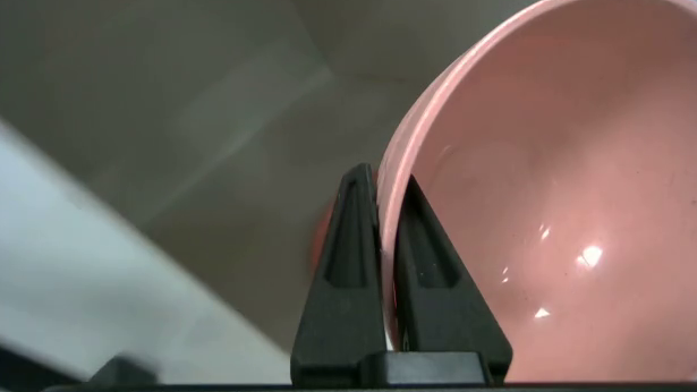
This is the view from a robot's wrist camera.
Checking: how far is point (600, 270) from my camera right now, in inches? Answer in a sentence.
Point (600, 270) appears at a camera distance of 6 in.
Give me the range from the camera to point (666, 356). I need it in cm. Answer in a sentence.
Point (666, 356) appears at a camera distance of 13 cm.
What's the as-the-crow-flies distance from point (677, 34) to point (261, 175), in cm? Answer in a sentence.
Taking depth into account, point (677, 34) and point (261, 175) are 41 cm apart.
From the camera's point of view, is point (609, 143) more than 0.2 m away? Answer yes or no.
No
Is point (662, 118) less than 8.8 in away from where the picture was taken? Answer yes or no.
Yes
